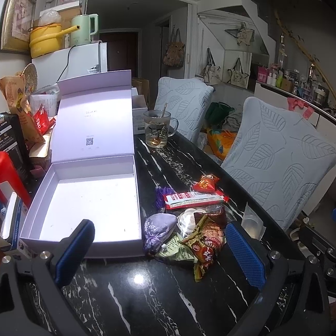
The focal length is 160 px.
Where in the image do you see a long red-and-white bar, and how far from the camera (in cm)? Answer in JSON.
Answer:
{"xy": [194, 199], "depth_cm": 32.3}

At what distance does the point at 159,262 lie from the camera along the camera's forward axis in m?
0.227

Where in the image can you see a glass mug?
(157, 129)

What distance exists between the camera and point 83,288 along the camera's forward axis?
169mm

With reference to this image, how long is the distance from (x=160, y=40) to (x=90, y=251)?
345.8 centimetres

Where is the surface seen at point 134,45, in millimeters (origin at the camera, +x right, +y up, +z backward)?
(-735, 2925, -2893)

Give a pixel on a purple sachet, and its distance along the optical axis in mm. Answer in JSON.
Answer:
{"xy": [157, 227], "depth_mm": 238}

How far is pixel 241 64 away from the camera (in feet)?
6.343

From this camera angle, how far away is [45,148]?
1.169ft

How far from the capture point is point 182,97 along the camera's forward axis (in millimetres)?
791

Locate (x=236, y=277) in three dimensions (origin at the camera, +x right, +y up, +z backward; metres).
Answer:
(0.119, -0.183, -0.203)

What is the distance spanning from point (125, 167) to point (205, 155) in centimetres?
26.4

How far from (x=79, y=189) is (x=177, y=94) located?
722 mm

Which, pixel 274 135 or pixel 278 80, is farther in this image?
pixel 278 80

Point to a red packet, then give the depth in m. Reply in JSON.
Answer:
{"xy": [207, 180], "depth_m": 0.356}

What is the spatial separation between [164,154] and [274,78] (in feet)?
5.223

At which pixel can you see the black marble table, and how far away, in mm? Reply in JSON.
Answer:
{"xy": [148, 291], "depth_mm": 184}

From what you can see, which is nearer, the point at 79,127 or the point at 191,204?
the point at 191,204

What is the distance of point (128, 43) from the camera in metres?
2.794

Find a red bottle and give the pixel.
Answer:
[2, 176]

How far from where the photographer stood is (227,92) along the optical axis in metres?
2.095

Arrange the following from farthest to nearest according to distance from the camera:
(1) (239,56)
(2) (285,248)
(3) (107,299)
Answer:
(1) (239,56)
(2) (285,248)
(3) (107,299)

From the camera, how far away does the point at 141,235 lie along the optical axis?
20.8 cm
